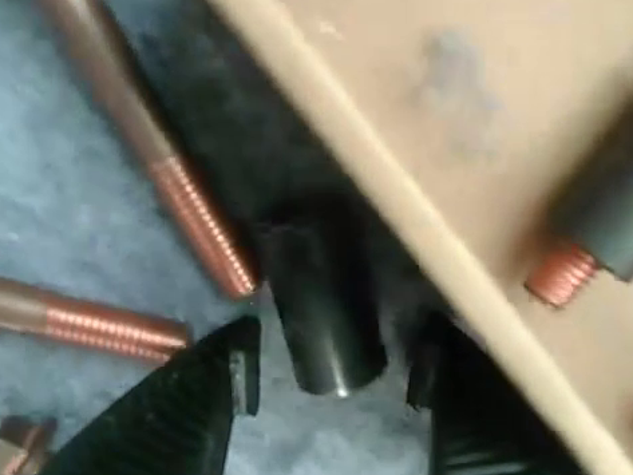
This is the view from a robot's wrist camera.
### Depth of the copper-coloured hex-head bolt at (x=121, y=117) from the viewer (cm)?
About 10 cm.

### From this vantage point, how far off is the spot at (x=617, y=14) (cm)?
About 10 cm.

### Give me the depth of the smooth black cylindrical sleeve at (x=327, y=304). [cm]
About 10 cm.

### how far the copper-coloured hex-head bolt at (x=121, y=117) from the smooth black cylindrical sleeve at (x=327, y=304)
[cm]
About 5 cm.

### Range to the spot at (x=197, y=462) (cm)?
About 9 cm.

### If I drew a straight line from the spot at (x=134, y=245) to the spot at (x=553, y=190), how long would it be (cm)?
About 8 cm.

